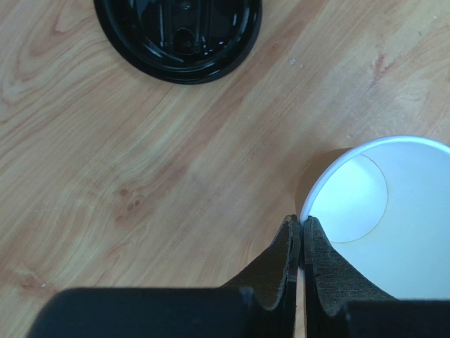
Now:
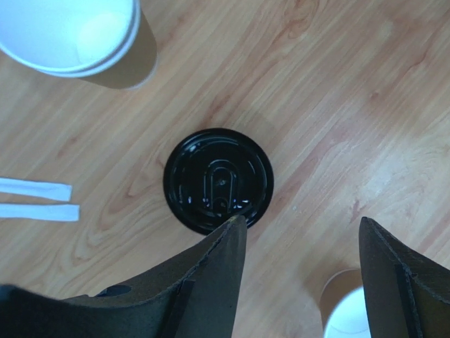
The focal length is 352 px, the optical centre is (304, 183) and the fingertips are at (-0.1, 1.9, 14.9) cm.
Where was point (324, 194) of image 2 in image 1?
[336, 43]
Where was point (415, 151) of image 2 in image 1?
out of view
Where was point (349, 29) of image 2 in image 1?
out of view
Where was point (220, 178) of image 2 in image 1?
out of view
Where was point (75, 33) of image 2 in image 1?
out of view
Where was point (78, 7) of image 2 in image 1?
out of view
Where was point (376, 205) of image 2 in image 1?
[408, 64]
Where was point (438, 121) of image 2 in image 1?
out of view
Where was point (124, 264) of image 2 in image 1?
[55, 130]
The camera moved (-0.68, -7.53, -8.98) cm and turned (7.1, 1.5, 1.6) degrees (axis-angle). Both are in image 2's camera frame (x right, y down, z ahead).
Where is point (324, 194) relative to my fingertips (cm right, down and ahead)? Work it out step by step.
Match in image 1: (336, 43)
Lens distortion: small
With the camera's turn undone = (336, 43) rotated by (-7.1, -1.5, -1.6) degrees = (322, 91)
Parallax in y = 91 − 194 = -103 px
Pixels from centre = 91 − 183 = -92 px
Depth = (focal length × move down − pixels from centre × move ahead) / parallax = (352 × (-7.53) − (-92) × (-8.98)) / (-103) = (-2650.56 − 826.16) / (-103) = -3476.72 / (-103) = 33.8 cm
Right of the camera = (x − centre x) × depth / focal length = (324 − 304) × 33.8 / 352 = 1.9 cm
Down from the camera = (y − centre y) × depth / focal length = (194 − 183) × 33.8 / 352 = 1.1 cm
From the fingertips = (right, down, depth) − fingertips = (1.9, 1.1, 33.8) − (-0.1, 1.9, 14.9) = (2.0, -0.8, 18.9) cm
Between the fingers? no
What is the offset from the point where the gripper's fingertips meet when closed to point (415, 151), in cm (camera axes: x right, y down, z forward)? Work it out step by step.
Match in image 1: out of view, so can't triangulate
Depth ≈ 34.9 cm
Right of the camera = (x − centre x) × depth / focal length = (415 − 304) × 34.9 / 352 = 11.0 cm
Down from the camera = (y − centre y) × depth / focal length = (151 − 183) × 34.9 / 352 = -3.2 cm
From the fingertips = (right, down, depth) − fingertips = (11.0, -3.2, 34.9) − (-0.1, 1.9, 14.9) = (11.1, -5.1, 20.0) cm
Between the fingers? no
